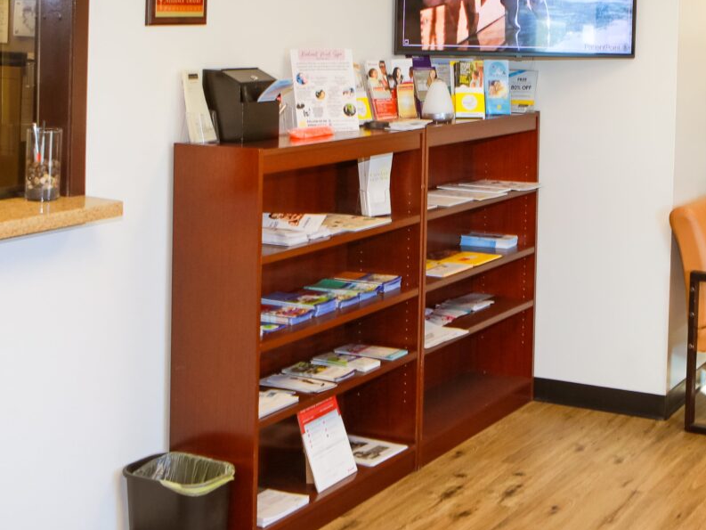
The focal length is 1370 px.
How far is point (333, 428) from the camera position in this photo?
4863 millimetres

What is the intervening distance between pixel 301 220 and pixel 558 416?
209 centimetres

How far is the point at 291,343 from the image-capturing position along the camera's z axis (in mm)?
5115

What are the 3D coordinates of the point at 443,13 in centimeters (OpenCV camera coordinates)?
(37, -103, 559)

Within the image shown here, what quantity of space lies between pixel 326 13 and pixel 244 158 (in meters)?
1.16

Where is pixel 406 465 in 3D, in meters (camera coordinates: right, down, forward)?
(0.21, 0.77, 5.30)

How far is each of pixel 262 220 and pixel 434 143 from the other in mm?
1139

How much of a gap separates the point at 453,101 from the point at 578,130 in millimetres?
747

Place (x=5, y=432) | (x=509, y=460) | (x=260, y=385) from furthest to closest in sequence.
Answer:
(x=509, y=460), (x=260, y=385), (x=5, y=432)

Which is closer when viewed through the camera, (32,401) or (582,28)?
(32,401)

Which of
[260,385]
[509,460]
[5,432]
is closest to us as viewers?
[5,432]

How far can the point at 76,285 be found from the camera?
4.04 meters

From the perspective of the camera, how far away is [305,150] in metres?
4.42

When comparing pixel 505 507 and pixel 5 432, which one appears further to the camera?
pixel 505 507

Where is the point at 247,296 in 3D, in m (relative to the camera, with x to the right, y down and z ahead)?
(-0.32, 0.10, 4.24)

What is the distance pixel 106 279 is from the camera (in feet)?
13.7

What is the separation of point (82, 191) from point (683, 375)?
134 inches

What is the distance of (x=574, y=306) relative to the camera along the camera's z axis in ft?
20.6

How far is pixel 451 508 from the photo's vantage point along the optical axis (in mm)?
5000

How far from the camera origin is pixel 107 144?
4078 mm

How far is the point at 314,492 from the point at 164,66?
5.11 ft

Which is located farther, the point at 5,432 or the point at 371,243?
the point at 371,243

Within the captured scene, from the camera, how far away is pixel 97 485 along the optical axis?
4229 millimetres
